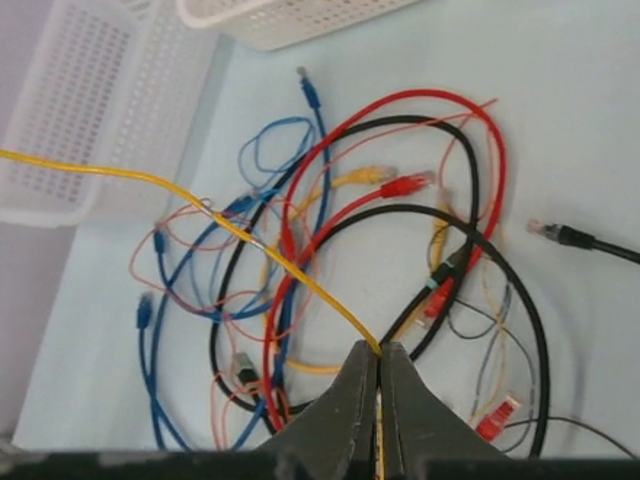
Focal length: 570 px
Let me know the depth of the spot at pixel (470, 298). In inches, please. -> Approximately 15.4 in.
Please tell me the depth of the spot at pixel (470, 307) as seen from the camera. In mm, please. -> Approximately 389 mm.
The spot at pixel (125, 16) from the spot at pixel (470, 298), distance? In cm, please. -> Approximately 66.6 cm.
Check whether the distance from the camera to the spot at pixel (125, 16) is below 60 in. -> Yes.
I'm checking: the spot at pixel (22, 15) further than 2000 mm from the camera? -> No.
